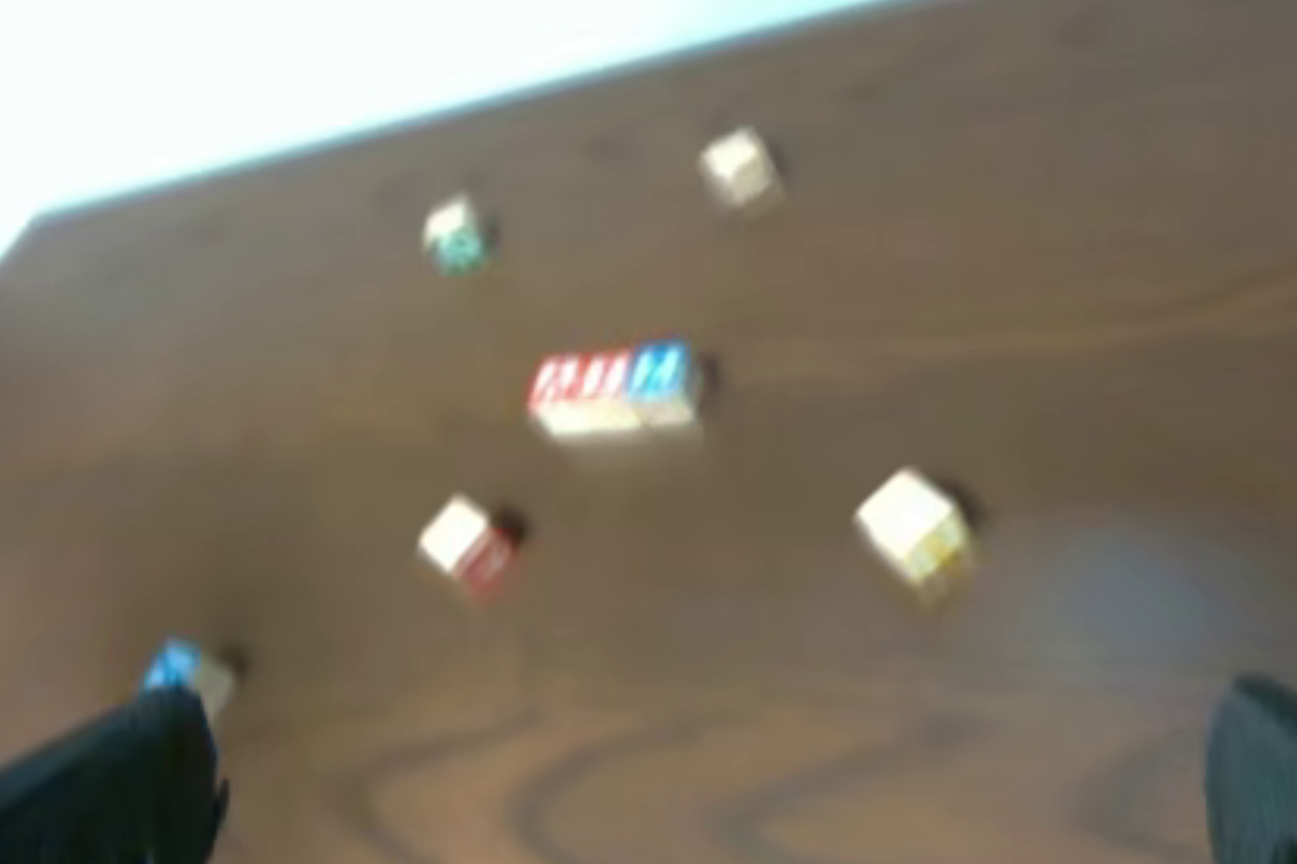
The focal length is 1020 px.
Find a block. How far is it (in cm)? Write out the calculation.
Position in the image: (742, 174)
Opposite edges: (723, 136), (758, 206)
Size in the image = sqrt((758 - 723)^2 + (206 - 136)^2) = 78 px
Physical size: about 4.8 cm
Depth = focal length * physical size / size in the image = 1020 * 4.8 / 78 = 62.8 cm
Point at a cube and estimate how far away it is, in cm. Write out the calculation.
Position in the image: (909, 519)
Opposite edges: (879, 490), (959, 570)
Size in the image = sqrt((959 - 879)^2 + (570 - 490)^2) = 113 px
Physical size: about 5.0 cm
Depth = focal length * physical size / size in the image = 1020 * 5.0 / 113 = 45.1 cm
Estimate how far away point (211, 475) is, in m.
0.672
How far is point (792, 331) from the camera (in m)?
0.558
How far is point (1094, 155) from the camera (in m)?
0.556
